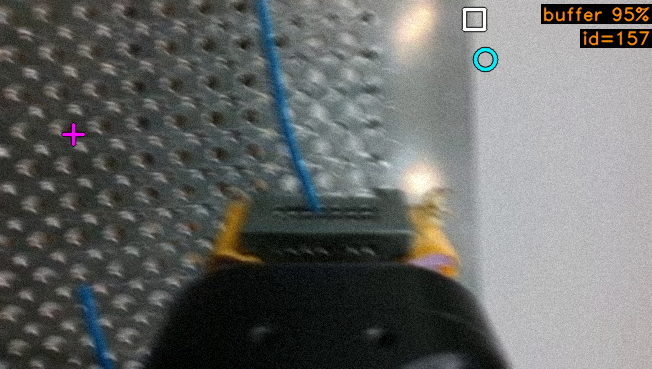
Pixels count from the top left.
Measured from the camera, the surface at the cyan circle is 278 mm away.
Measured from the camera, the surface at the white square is 274 mm away.
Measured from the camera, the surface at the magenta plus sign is 251 mm away.
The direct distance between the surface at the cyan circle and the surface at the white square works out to 24 mm.
